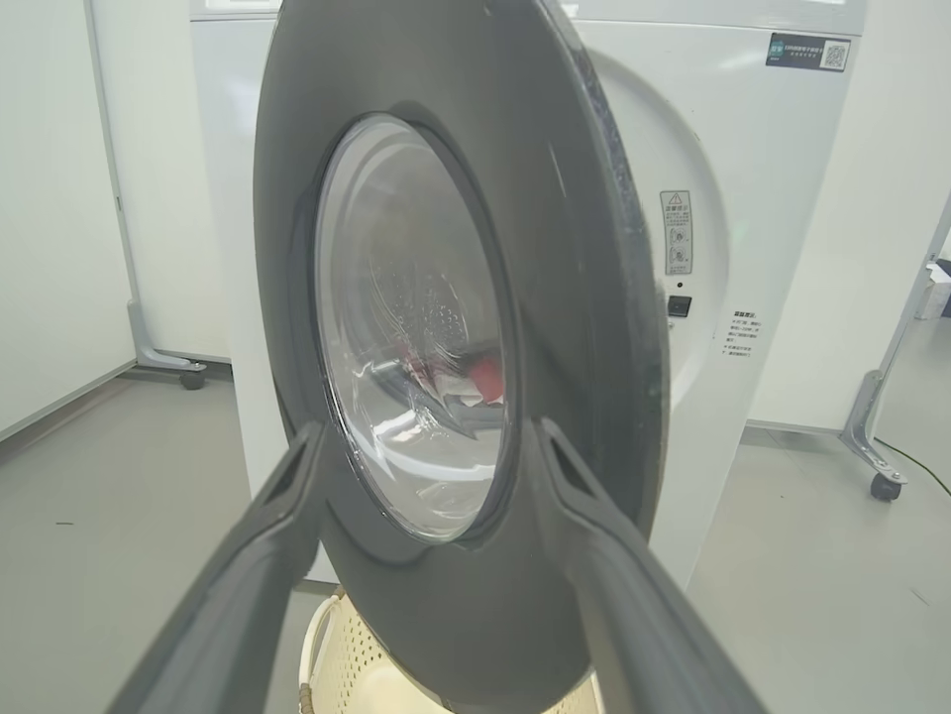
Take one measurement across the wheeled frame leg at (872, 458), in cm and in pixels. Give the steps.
Real span ≈ 21.7 cm
Edges: (858, 393), (882, 499)
Apparent span = sqrt((882 - 858)^2 + (499 - 393)^2) = 109 px
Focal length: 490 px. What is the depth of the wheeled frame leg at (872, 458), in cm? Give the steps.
Depth = focal length * real span / apparent span = 490 * 21.7 / 109 = 97.6 cm
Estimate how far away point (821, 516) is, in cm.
86.2
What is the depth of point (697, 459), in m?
0.495
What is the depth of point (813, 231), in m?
0.888
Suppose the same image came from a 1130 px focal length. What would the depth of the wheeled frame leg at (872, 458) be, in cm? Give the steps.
Depth = focal length * real span / apparent span = 1130 * 21.7 / 109 = 225.0 cm
